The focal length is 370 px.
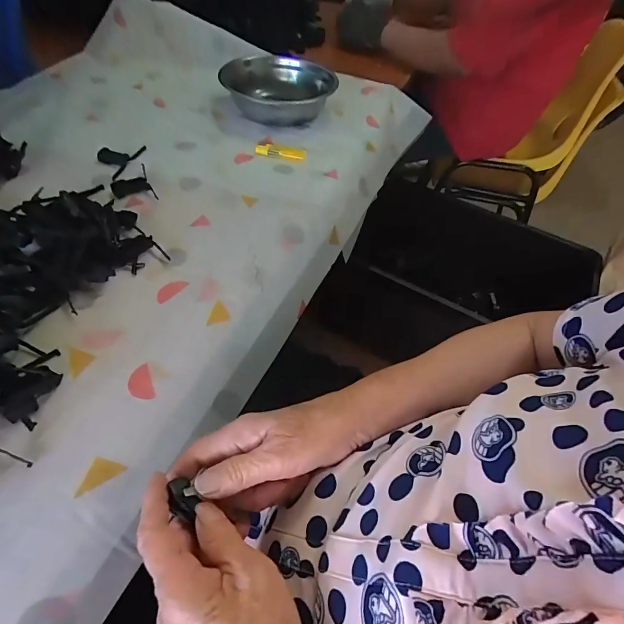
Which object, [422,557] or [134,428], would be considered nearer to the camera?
[422,557]

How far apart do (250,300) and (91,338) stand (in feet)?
0.526

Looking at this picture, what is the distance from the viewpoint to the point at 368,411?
28.4cm

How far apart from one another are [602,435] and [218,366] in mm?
298

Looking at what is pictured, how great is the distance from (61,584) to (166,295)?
0.832 feet

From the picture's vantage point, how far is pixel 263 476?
0.252 meters

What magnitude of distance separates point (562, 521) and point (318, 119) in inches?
25.00

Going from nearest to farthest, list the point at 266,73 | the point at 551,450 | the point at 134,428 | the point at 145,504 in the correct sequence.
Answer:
the point at 551,450 → the point at 145,504 → the point at 134,428 → the point at 266,73

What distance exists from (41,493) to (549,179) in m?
1.203

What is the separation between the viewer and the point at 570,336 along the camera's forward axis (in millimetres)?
291

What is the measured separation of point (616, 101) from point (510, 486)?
105.8 cm

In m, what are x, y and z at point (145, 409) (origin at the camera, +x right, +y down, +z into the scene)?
(-0.144, 0.084, 0.320)

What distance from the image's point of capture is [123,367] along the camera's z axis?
0.342 metres

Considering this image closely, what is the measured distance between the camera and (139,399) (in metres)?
0.323

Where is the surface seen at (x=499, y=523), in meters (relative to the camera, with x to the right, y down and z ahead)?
(0.095, 0.107, 0.187)

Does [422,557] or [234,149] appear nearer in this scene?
[422,557]

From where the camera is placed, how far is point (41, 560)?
0.825 feet

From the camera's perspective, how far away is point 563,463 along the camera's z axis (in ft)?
0.598

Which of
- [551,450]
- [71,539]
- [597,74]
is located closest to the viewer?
[551,450]

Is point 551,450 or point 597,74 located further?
point 597,74

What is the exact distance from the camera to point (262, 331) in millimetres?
406

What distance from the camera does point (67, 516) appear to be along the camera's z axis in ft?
0.883

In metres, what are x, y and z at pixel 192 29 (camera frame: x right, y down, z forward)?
(-0.241, -0.570, 0.745)
